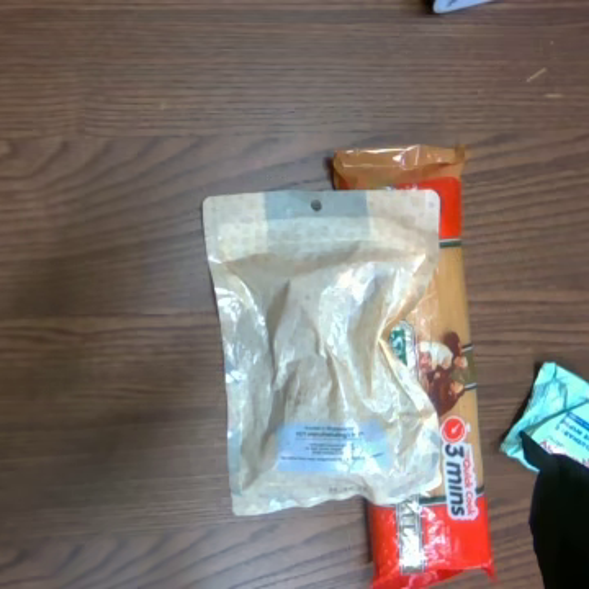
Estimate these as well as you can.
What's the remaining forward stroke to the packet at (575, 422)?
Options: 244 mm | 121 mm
244 mm
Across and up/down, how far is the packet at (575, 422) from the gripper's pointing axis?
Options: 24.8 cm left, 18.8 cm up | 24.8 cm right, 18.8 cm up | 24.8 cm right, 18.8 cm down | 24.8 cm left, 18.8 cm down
24.8 cm right, 18.8 cm down
